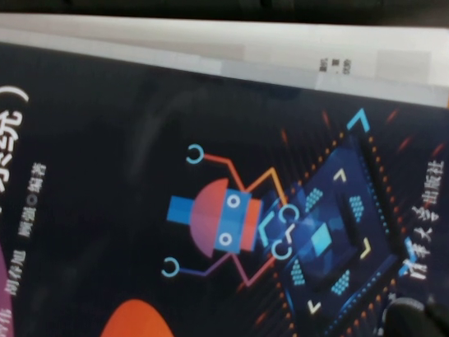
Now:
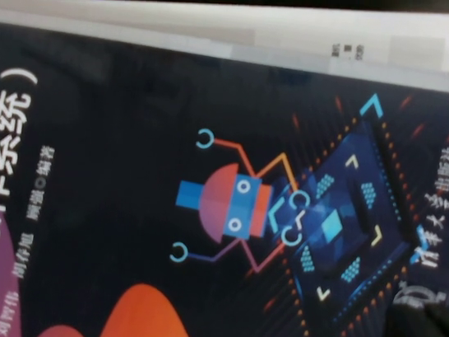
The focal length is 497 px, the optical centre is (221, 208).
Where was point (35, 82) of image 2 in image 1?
[26, 100]
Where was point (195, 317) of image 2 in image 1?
[187, 332]
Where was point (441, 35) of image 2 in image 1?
[426, 48]
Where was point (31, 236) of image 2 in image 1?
[23, 253]
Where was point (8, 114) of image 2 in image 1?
[0, 132]
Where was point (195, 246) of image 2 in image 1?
[186, 261]
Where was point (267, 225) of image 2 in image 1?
[257, 239]
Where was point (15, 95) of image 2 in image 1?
[6, 112]
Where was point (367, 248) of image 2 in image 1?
[357, 261]
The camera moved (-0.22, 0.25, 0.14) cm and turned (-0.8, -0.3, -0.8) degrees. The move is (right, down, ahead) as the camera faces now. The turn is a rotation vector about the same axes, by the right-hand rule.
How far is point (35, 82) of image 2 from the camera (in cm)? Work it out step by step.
Match in image 1: (26, 100)
Lens distortion: small
With the camera's turn undone = (26, 100) rotated by (0.8, 0.3, 0.8) degrees = (30, 90)
Disparity in y = 90 - 82 = 8 px, too small to triangulate
Estimated depth ≈ 18.1 cm
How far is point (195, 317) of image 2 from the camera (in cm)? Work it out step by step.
Match in image 1: (187, 332)
Lens distortion: small
With the camera's turn undone = (187, 332) rotated by (0.8, 0.3, 0.8) degrees = (188, 324)
Disparity in x = 188 - 195 = -7 px, too small to triangulate
Estimated depth ≈ 16.1 cm
